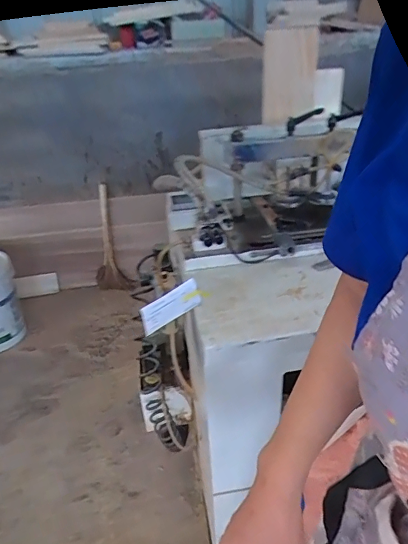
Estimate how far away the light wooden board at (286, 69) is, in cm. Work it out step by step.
Edges: (287, 27), (283, 122)
Physical size ≈ 24.3 cm
Size in the image = √((287 − 283)² + (122 − 27)²) = 95 px
Focal length ≈ 430 px
Depth = focal length × physical size / size in the image = 430 × 24.3 / 95 = 110.0 cm
